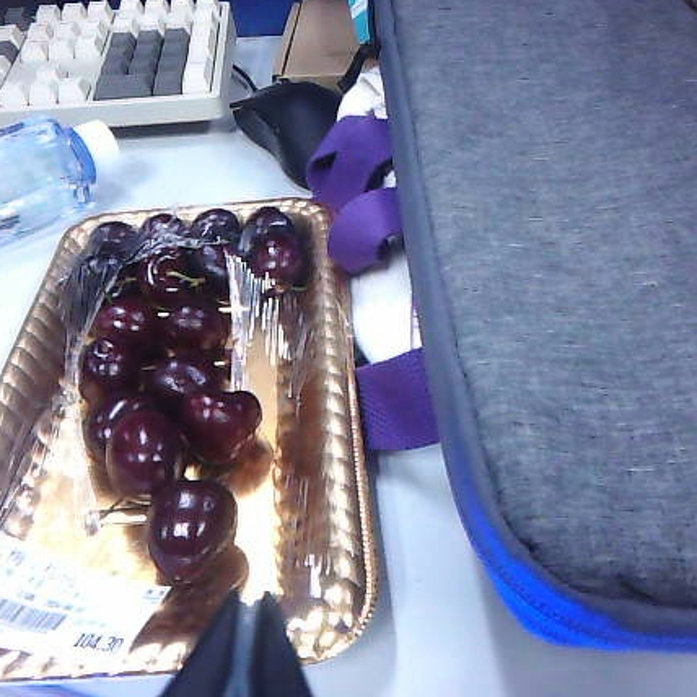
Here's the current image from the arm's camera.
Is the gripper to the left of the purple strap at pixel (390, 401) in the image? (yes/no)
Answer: yes
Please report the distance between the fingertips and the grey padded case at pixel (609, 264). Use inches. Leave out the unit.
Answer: 7.4
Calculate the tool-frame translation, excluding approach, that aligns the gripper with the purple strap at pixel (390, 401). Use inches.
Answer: right: 1.3; down: 3.4
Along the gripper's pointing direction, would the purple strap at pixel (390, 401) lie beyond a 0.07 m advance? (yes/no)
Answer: yes
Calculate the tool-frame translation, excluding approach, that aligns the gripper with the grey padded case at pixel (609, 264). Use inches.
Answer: right: 4.0; down: 1.3
